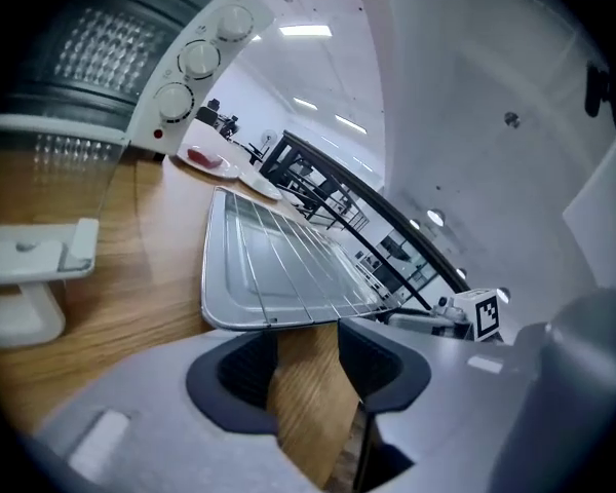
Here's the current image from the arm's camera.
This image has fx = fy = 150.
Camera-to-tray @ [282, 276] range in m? The depth is 0.192 metres.
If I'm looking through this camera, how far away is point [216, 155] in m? Roughly 0.291 metres.
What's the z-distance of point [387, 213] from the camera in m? Estimated at 0.752 metres.
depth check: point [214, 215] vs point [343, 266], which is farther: Point [343, 266] lies farther out.
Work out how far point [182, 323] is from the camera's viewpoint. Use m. 0.081 metres from the camera.
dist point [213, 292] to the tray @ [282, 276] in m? Around 0.104 metres.
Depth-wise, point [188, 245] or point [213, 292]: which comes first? Point [213, 292] is closer.
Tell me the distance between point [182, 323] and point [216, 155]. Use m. Around 0.353 metres, point to point.
